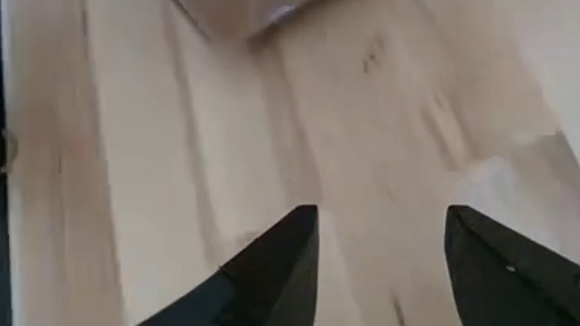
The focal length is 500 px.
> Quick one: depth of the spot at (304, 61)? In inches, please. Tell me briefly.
About 8.4 inches from the camera.
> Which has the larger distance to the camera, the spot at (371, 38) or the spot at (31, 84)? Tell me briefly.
The spot at (31, 84) lies farther out.
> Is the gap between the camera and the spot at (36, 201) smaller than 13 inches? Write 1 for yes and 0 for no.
1
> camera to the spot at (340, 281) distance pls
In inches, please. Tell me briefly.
About 7.1 inches from the camera.
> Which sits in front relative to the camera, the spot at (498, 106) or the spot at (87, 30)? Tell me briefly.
The spot at (498, 106) is nearer the lens.
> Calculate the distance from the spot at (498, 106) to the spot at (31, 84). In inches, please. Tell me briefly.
About 8.7 inches apart.
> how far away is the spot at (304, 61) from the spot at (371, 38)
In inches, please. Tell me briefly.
It comes to 1.2 inches.
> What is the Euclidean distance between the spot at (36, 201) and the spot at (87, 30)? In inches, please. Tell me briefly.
3.4 inches
